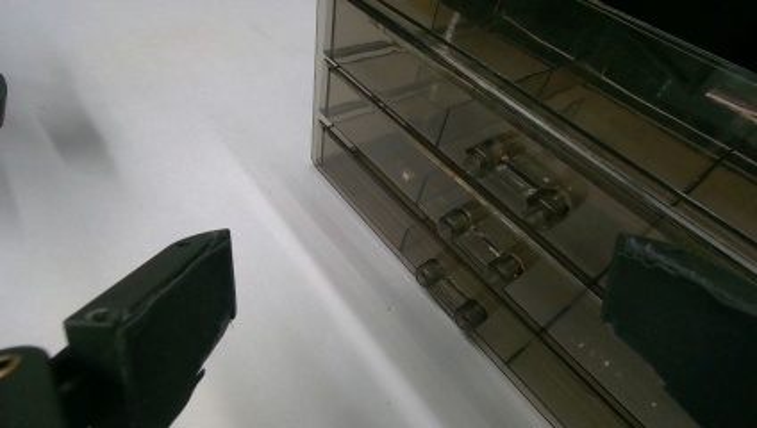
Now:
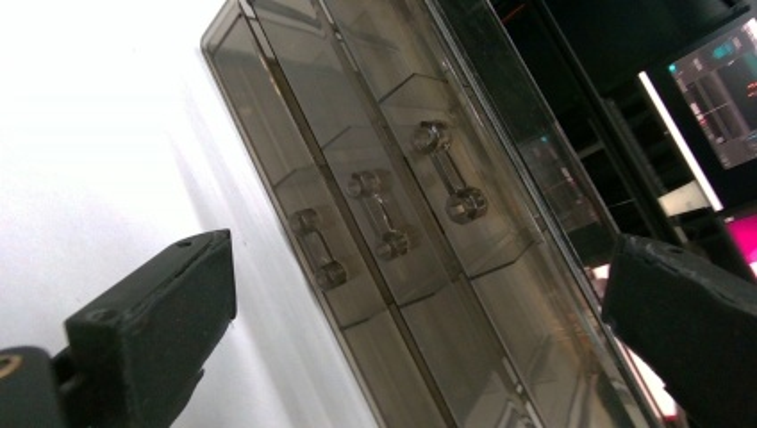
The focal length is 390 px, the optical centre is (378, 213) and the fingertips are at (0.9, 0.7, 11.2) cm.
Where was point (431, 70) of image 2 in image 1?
[464, 94]
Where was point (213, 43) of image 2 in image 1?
[318, 157]
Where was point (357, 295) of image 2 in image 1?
[506, 328]
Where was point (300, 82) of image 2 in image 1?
[378, 157]
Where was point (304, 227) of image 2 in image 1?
[428, 278]
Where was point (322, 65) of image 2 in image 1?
[383, 134]
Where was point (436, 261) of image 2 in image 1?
[560, 271]
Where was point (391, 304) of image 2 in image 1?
[538, 329]
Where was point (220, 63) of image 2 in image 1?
[328, 169]
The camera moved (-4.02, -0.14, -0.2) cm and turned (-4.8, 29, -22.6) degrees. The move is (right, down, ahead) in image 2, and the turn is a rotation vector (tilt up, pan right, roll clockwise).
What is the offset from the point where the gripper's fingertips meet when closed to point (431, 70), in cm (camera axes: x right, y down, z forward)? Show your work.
In image 1: (464, 94)
Lens distortion: small
Corrected for the turn = (464, 94) rotated by (4.8, -29, 22.6) degrees = (315, 63)
Parallax in x = 315 − 431 = -116 px
Pixels from centre = 315 − 378 = -63 px
Depth = (focal length × move right − pixels from centre × move ahead) ÷ parallax = (390 × (-4.02) − (-63) × (-0.2)) ÷ (-116) = (-1567.8 − 12.6) ÷ (-116) = -1580.4 ÷ (-116) = 13.6 cm
Right of the camera = (x − centre x) × depth ÷ focal length = (431 − 378) × 13.6 ÷ 390 = 1.8 cm
Down from the camera = (y − centre y) × depth ÷ focal length = (70 − 213) × 13.6 ÷ 390 = -5.0 cm
From the fingertips = (right, down, depth) − fingertips = (1.8, -5.0, 13.6) − (0.9, 0.7, 11.2) = (0.9, -5.7, 2.4) cm
Between the fingers? no
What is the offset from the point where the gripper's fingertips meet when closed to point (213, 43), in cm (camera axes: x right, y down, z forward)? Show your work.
In image 1: (318, 157)
Lens distortion: small
Corrected for the turn = (318, 157) rotated by (4.8, -29, 22.6) degrees = (123, 38)
Parallax in x = 123 − 213 = -90 px
Pixels from centre = 123 − 378 = -255 px
Depth = (focal length × move right − pixels from centre × move ahead) ÷ parallax = (390 × (-4.02) − (-255) × (-0.2)) ÷ (-90) = (-1567.8 − 51) ÷ (-90) = -1618.8 ÷ (-90) = 18.0 cm
Right of the camera = (x − centre x) × depth ÷ focal length = (213 − 378) × 18.0 ÷ 390 = -7.6 cm
Down from the camera = (y − centre y) × depth ÷ focal length = (43 − 213) × 18.0 ÷ 390 = -7.8 cm
From the fingertips = (right, down, depth) − fingertips = (-7.6, -7.8, 18.0) − (0.9, 0.7, 11.2) = (-8.5, -8.5, 6.8) cm
Between the fingers? no
